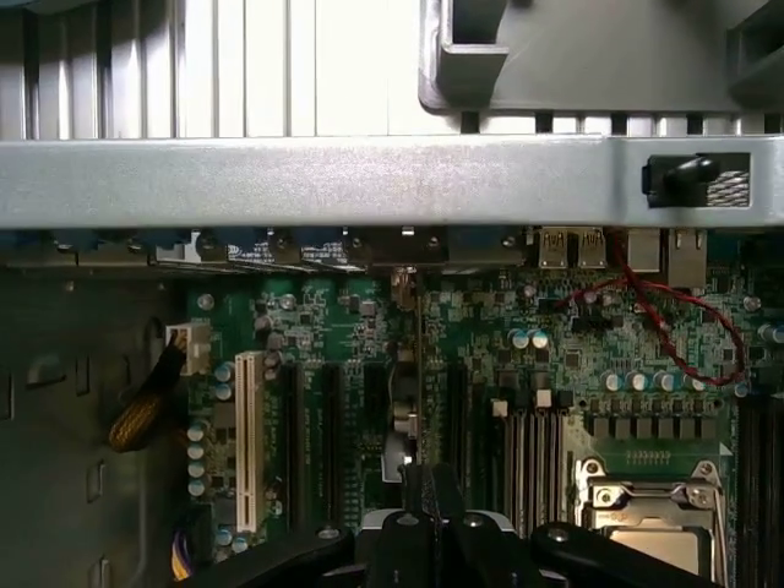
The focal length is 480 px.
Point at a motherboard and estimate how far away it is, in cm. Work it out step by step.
Location: (532, 379)
Edge pixels: (188, 407), (742, 415)
Span in pixels = sqrt((742 - 188)^2 + (415 - 407)^2) = 554 px
Physical span: about 27.6 cm
Depth = focal length * physical span / span in pixels = 480 * 27.6 / 554 = 23.9 cm
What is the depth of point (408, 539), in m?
0.097
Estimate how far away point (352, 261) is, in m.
0.131
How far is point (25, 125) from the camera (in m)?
0.259
